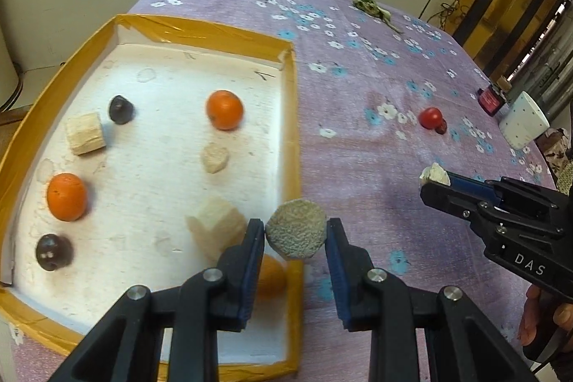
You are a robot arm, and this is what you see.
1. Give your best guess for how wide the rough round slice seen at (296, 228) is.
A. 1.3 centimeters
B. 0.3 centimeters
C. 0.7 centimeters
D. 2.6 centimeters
D
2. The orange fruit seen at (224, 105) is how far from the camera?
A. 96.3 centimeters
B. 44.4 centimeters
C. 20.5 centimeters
C
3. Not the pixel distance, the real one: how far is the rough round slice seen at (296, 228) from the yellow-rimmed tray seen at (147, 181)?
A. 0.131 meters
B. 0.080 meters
A
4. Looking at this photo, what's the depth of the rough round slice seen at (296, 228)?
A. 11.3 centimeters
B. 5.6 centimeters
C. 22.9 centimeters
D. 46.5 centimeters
A
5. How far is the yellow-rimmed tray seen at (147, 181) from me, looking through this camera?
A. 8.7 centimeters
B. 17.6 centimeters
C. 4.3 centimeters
B
